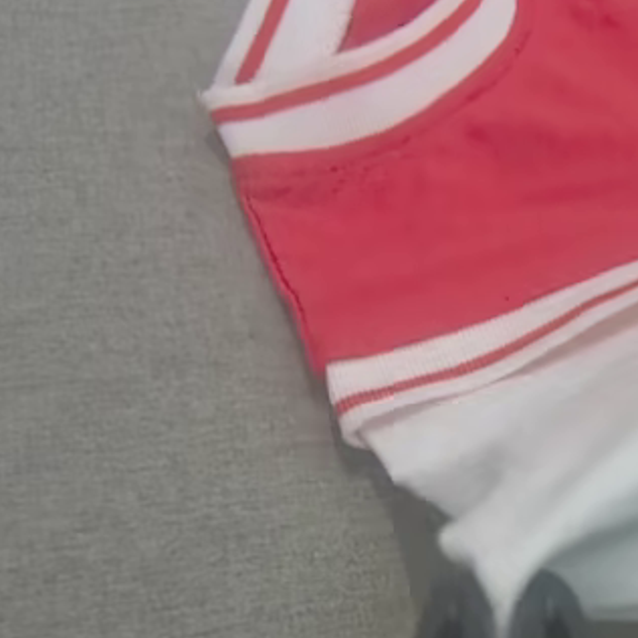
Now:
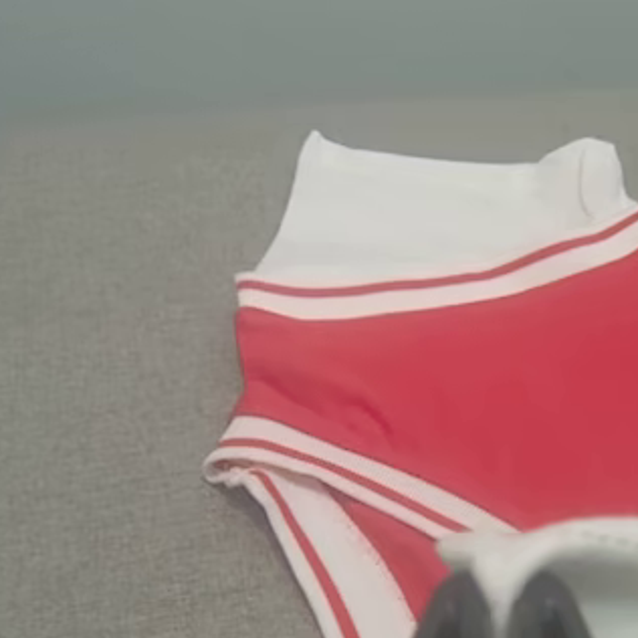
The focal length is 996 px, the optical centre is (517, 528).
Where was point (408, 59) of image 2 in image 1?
out of view
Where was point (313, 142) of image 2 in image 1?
out of view
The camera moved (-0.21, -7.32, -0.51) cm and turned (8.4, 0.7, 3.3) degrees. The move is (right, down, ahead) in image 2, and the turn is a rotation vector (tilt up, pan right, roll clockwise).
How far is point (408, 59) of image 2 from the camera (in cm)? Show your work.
Same point in image 1: out of view, so can't triangulate
Estimated depth ≈ 72.5 cm
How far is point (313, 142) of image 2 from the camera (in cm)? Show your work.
Same point in image 1: out of view, so can't triangulate
Estimated depth ≈ 39.0 cm
